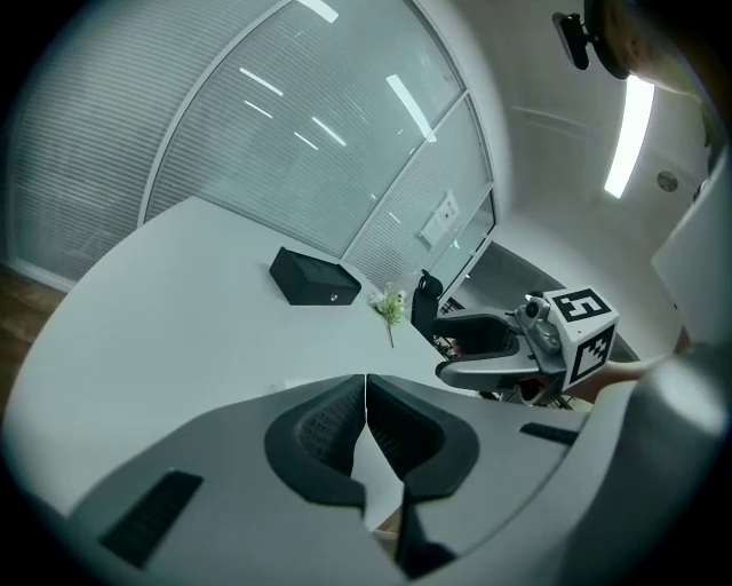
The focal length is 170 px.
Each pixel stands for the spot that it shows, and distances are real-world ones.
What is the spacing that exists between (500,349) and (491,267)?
505.1 cm

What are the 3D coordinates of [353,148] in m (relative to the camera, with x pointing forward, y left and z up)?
(0.777, 0.076, 0.788)

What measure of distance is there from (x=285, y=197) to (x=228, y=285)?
67.6 centimetres

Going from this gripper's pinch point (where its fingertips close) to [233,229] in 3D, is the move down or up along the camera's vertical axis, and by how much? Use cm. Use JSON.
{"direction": "up", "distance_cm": 28.5}

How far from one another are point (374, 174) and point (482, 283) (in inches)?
174.33

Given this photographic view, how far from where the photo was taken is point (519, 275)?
363.5cm

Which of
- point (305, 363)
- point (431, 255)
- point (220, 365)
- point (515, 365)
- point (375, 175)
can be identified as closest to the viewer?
point (515, 365)

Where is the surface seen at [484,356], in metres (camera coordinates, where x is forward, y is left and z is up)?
(0.138, -0.108, -0.059)

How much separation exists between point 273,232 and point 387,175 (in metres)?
0.774

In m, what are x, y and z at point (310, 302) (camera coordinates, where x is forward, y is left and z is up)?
(0.427, 0.146, -0.025)

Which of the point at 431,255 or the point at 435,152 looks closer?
the point at 435,152

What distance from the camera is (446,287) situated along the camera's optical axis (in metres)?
2.675

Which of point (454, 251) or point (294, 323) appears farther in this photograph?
point (454, 251)

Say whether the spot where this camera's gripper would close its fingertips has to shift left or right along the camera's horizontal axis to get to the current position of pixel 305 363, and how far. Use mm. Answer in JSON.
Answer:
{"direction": "left", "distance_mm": 114}

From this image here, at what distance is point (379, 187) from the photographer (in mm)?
1006

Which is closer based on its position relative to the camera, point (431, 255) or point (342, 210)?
point (342, 210)

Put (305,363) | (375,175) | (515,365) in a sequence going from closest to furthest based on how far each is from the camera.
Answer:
1. (515,365)
2. (305,363)
3. (375,175)

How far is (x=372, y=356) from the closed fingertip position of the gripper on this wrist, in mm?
324

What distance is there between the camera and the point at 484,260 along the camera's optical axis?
4167 millimetres

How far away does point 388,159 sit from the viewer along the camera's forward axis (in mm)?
916

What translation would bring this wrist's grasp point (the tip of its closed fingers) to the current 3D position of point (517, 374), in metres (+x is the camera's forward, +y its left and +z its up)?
(0.008, -0.127, -0.020)

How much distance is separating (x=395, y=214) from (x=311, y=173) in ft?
2.185

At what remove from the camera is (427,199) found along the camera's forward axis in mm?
1291

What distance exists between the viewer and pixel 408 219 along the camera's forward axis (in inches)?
51.63

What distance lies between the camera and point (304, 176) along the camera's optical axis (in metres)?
0.752

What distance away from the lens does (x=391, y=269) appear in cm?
156.8

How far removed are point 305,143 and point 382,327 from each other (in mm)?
916
